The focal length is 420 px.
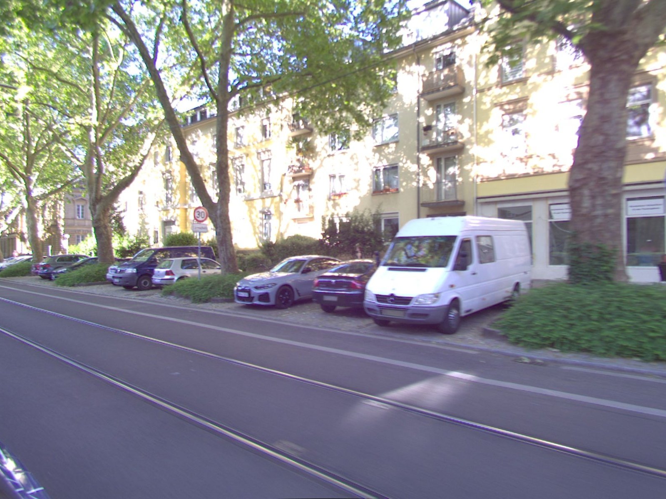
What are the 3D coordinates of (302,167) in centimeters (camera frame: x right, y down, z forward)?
(-202, -526, 2741)

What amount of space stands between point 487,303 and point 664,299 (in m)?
3.50

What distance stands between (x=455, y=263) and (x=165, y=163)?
36.3 metres

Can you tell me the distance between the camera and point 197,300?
13.9 metres

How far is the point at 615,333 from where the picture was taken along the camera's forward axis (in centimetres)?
655

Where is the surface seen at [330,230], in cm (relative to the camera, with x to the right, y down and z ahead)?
(-12, -101, 2205)

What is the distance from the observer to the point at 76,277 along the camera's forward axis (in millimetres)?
21927

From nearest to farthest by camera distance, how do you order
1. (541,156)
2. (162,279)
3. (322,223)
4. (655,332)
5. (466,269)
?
(655,332) < (466,269) < (162,279) < (541,156) < (322,223)

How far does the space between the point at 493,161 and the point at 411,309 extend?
14492mm

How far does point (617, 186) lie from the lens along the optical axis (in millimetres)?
7719

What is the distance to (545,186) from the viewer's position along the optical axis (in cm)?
1869

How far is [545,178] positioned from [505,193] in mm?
1830

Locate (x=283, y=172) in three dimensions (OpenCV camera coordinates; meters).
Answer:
(-3.51, -5.33, 29.53)

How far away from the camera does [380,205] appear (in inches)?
958

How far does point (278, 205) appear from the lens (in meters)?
29.8

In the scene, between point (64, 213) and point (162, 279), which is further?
point (64, 213)

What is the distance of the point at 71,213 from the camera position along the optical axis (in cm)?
5745

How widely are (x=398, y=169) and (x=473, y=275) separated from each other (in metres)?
15.3

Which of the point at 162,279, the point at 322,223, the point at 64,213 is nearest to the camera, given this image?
the point at 162,279

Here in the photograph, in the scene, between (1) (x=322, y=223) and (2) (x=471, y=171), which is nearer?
(2) (x=471, y=171)

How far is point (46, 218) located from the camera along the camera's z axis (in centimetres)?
6353

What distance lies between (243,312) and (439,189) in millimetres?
13762
